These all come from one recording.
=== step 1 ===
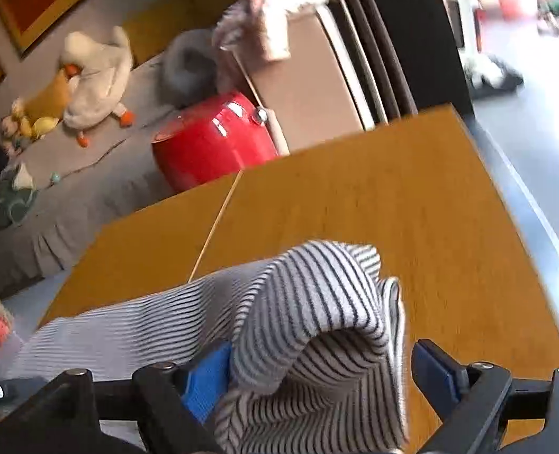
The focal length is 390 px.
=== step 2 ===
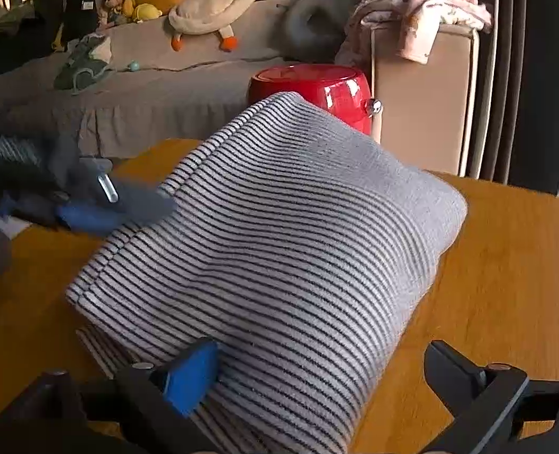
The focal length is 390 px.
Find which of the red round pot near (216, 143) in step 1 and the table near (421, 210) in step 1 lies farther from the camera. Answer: The red round pot
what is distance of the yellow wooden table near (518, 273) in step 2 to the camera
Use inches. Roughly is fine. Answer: About 9 inches
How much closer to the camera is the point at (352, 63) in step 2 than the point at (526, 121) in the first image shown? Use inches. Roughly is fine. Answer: 14 inches
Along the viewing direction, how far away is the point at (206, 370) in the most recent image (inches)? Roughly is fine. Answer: About 4 inches
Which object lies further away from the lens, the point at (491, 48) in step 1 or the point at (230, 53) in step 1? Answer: The point at (491, 48) in step 1
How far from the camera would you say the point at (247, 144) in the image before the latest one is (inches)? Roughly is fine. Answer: About 32 inches
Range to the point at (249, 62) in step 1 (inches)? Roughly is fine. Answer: About 36 inches
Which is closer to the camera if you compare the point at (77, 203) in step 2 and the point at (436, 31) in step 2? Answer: The point at (77, 203) in step 2
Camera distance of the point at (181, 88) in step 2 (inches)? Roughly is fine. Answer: About 48 inches
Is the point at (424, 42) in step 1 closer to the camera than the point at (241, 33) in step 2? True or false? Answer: True
